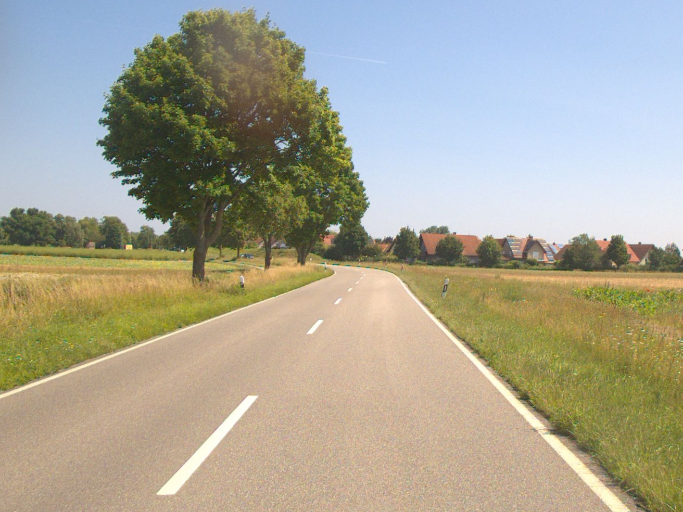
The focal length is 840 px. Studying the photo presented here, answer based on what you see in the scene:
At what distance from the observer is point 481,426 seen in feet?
25.7

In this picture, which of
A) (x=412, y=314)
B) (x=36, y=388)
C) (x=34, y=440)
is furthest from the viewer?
(x=412, y=314)

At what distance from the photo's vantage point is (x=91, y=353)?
1338 centimetres

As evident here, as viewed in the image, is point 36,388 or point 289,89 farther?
point 289,89

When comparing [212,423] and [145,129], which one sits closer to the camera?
[212,423]

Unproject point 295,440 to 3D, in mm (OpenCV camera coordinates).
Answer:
(-389, 1501, 7207)

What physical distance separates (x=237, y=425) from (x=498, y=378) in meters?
4.45

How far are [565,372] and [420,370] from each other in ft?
6.86

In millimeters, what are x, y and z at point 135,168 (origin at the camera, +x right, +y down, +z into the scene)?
(-9012, -3632, 37619)

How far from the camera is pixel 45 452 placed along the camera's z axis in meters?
6.98

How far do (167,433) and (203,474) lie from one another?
1.54 m

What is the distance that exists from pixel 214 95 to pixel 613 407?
26979 mm

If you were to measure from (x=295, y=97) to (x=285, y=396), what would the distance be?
1004 inches

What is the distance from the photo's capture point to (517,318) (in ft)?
67.6

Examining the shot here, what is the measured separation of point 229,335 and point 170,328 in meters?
1.85

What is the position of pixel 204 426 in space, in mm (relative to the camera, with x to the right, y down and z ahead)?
(-1262, 1512, 7904)

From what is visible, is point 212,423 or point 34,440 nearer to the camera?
point 34,440

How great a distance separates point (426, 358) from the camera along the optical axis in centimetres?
1338

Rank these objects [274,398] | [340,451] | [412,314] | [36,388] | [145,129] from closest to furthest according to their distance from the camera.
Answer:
[340,451]
[274,398]
[36,388]
[412,314]
[145,129]

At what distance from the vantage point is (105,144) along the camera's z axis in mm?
38656

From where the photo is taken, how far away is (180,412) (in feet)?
28.2

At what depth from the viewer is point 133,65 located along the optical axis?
37.1 meters

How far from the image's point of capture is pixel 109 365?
1250cm
